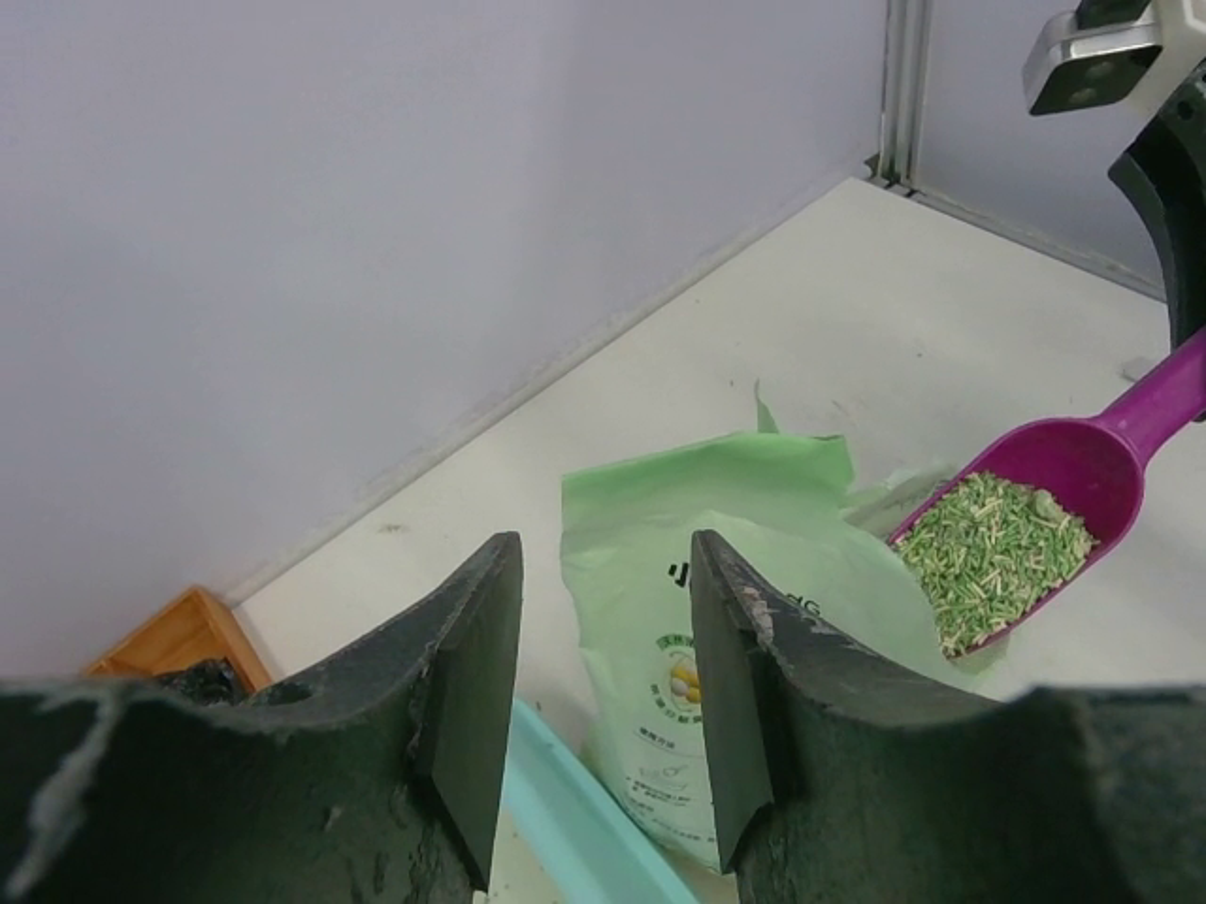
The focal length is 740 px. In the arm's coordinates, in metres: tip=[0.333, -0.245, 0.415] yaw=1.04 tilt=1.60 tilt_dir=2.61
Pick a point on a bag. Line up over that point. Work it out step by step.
Bag: at (767, 488)
Spot straight below the gripper: below the picture
Offset right in the picture ~ 0.038 m
Offset up in the picture ~ 0.089 m
Picture right, in the arm's axes = (cos(yaw), sin(yaw)) = (cos(1.04), sin(1.04)) = (0.506, 0.862)
Picture up, in the arm's axes = (-sin(yaw), cos(yaw)) = (-0.862, 0.506)
Move = offset right * picture right + offset up * picture up = 0.038 * (0.506, 0.862) + 0.089 * (-0.862, 0.506) = (-0.057, 0.078) m
Target = tip + move = (0.333, -0.245) + (-0.057, 0.078) = (0.276, -0.167) m
Length of the move = sqrt((-0.057)**2 + 0.078**2) = 0.097 m
Already lined up (within 0.02 m)? 0.097 >= 0.02, so no
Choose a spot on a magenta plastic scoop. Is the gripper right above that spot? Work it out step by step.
Magenta plastic scoop: at (1086, 460)
Spot straight below the gripper: below the picture
Offset right in the picture ~ 0.164 m
Offset up in the picture ~ 0.101 m
Picture right, in the arm's axes = (cos(yaw), sin(yaw)) = (cos(1.04), sin(1.04)) = (0.506, 0.862)
Picture up, in the arm's axes = (-sin(yaw), cos(yaw)) = (-0.862, 0.506)
Move = offset right * picture right + offset up * picture up = 0.164 * (0.506, 0.862) + 0.101 * (-0.862, 0.506) = (-0.004, 0.192) m
Target = tip + move = (0.333, -0.245) + (-0.004, 0.192) = (0.329, -0.053) m
Length of the move = sqrt((-0.004)**2 + 0.192**2) = 0.192 m
Lined up (within 0.02 m)? 0.192 >= 0.02, so no
